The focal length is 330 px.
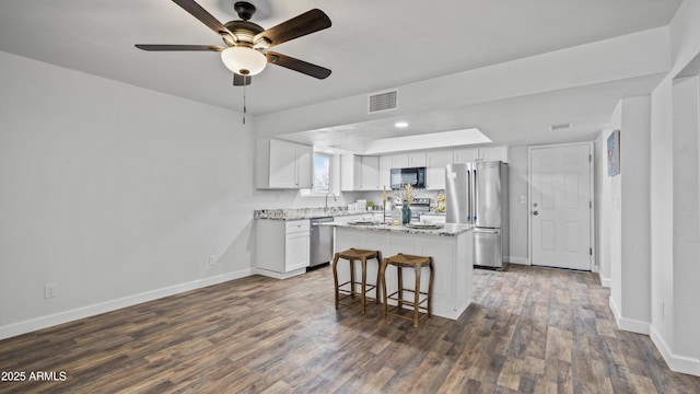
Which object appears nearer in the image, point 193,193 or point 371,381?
point 371,381

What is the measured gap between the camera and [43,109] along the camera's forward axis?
3072 mm

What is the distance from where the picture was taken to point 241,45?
211cm

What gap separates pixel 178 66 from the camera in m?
3.13

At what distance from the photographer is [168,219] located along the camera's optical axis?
4020 mm

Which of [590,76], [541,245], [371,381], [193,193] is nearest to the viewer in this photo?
[371,381]

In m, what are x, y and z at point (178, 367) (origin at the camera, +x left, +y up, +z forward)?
(1.22, -1.21, 2.34)

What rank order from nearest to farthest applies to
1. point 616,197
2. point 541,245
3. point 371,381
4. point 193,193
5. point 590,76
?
1. point 371,381
2. point 590,76
3. point 616,197
4. point 193,193
5. point 541,245

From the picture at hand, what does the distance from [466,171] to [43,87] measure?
552cm

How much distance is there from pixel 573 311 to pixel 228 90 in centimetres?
452

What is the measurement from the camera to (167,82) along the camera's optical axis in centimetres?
357

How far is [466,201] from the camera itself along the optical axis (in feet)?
18.4

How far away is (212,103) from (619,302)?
5.07 meters

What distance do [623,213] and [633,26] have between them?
5.12 ft

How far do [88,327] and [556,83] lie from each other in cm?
471

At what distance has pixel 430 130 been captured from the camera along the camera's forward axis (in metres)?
4.46

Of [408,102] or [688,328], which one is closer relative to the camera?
[688,328]

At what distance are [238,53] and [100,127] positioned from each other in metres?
2.38

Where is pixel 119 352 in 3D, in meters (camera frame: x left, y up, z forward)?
(1.80, -1.22, 2.56)

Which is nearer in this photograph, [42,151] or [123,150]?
[42,151]

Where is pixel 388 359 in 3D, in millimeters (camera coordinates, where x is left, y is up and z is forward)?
(-290, -1213, 2453)

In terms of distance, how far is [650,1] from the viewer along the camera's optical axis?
6.73 ft

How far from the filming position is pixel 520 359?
2.46 metres
